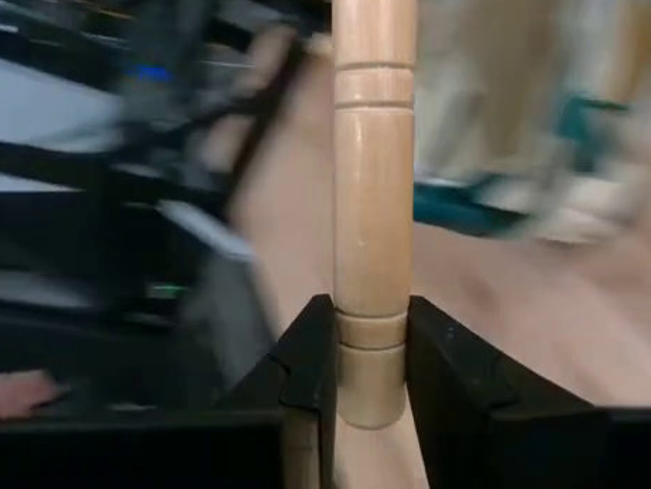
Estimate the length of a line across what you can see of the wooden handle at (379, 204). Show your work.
Physical span ≈ 1.6 cm
Endpoints: (335, 204), (411, 204)
Span in the image = 411 − 335 = 76 px
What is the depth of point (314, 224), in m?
0.579
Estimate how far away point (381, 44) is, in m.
0.088
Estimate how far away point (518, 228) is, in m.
0.263
